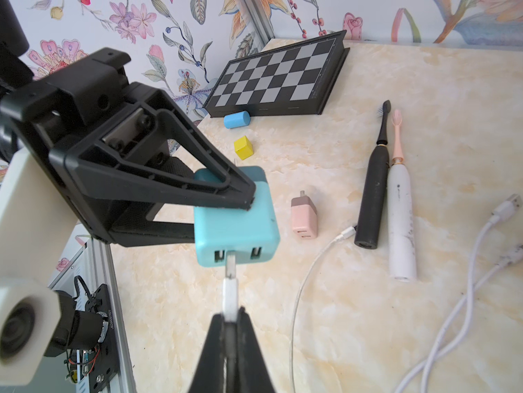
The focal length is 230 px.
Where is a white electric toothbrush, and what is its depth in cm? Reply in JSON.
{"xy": [400, 211], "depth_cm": 26.7}
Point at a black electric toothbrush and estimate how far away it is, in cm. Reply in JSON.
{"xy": [366, 238], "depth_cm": 27.4}
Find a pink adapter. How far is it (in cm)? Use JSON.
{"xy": [304, 211], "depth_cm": 31.1}
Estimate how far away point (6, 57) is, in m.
0.117
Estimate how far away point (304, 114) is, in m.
0.446
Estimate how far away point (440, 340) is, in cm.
21.4
